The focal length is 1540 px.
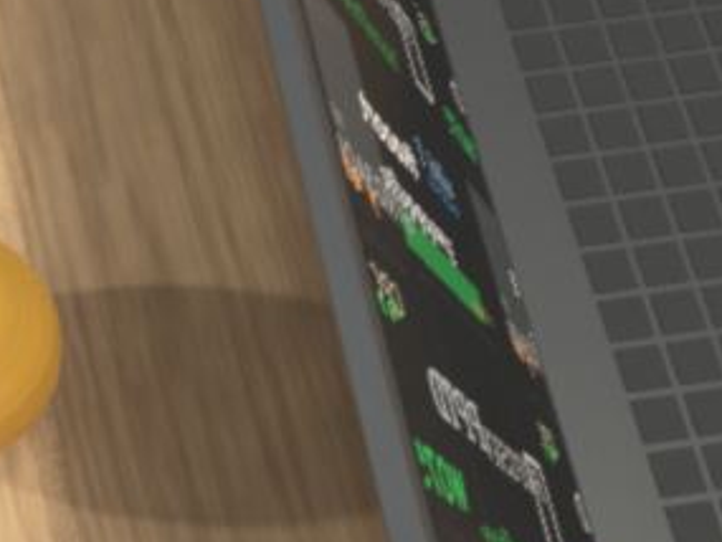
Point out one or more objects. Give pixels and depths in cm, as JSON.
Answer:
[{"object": "laptop", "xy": [705, 229], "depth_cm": 59.5}]

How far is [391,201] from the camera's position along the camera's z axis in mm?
410

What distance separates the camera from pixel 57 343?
0.498 metres

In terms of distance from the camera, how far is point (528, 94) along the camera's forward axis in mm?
610

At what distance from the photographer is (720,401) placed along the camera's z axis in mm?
566

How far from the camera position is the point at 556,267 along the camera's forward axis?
58.0 centimetres

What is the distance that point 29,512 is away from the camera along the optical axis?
52.1 cm

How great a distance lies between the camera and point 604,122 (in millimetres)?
608

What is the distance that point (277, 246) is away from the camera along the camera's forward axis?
57.9 centimetres
